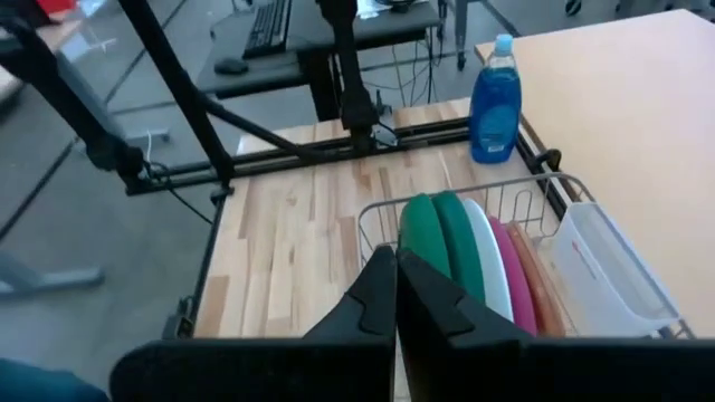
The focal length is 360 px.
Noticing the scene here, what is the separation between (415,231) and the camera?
1.540 ft

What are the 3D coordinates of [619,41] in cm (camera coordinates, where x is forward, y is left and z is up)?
(110.7, -80.1, 50.2)

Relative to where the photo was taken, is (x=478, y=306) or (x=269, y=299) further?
(x=269, y=299)

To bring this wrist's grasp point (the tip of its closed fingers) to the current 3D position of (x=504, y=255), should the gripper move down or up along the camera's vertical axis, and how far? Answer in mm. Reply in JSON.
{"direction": "down", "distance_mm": 47}

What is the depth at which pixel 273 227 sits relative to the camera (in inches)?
32.01

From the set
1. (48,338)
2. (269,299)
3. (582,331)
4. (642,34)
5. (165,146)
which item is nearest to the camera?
(582,331)

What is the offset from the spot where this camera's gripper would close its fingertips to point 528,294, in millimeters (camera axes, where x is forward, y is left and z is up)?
(334, -196, -93)

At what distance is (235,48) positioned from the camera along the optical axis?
4.067 feet

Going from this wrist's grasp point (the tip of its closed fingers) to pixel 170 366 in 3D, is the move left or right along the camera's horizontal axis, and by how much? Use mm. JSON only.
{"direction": "left", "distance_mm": 29}

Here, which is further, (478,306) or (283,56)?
(283,56)

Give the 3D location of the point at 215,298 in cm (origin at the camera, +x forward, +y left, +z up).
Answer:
(70.8, 28.8, -18.8)

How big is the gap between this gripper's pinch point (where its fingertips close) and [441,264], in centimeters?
33.3

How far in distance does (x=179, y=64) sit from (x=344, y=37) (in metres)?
0.34

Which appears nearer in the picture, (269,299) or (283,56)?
(269,299)

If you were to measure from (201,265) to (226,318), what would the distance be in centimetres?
15.7

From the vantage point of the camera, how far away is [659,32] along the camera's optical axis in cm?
110.5

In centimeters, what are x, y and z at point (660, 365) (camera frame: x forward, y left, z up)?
(3.5, -2.9, -1.6)

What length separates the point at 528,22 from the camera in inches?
126.44

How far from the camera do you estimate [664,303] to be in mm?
447

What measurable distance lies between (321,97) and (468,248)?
2.835 feet

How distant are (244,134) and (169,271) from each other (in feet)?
3.63

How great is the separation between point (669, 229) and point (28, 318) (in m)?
2.53

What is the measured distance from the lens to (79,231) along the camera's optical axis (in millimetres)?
2145

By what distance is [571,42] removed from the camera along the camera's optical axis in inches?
45.21

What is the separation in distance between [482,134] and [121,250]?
6.676 ft

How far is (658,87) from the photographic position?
3.059 ft

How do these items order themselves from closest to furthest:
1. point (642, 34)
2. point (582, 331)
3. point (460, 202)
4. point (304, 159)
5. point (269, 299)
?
point (460, 202)
point (582, 331)
point (269, 299)
point (304, 159)
point (642, 34)
